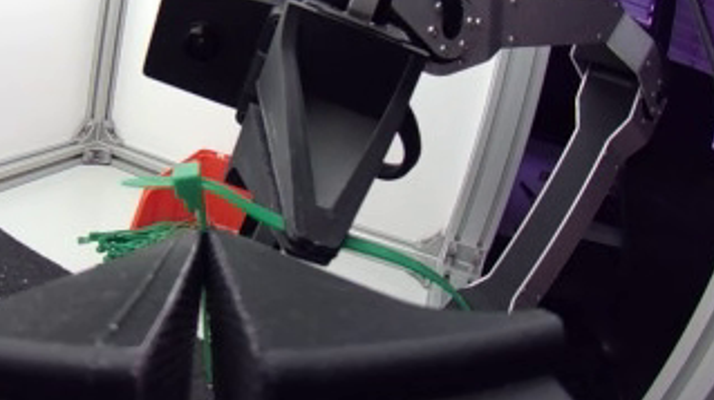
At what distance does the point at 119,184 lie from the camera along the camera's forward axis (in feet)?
2.77

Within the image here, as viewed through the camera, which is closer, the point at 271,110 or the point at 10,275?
the point at 271,110

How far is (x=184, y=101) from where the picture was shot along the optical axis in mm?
874

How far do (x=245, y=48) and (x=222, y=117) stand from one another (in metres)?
0.71

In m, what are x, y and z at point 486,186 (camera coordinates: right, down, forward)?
(0.204, -0.014, 0.777)

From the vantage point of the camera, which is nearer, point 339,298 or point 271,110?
point 339,298

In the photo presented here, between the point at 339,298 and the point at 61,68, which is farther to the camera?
the point at 61,68

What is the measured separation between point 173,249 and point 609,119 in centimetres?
36.2

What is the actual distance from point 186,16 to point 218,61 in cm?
2.2

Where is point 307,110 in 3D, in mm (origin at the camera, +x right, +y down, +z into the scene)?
(-14, -25, 141)

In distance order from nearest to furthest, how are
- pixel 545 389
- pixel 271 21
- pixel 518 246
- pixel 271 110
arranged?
pixel 545 389, pixel 271 110, pixel 271 21, pixel 518 246

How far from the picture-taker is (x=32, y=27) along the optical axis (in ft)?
2.19

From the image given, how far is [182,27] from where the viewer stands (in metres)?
0.18

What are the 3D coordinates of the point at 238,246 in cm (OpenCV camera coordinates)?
(-2.2, 0.9, 9.3)

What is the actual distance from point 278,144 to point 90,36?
88.4 cm

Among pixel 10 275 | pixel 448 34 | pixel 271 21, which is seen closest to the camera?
pixel 271 21

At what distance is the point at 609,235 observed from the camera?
1.33 m

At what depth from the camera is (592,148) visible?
369 mm

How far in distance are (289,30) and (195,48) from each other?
0.06 meters

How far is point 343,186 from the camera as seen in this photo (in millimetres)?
122

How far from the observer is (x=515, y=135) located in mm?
745

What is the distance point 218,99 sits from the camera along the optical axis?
0.20m

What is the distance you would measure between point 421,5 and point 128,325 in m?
0.24
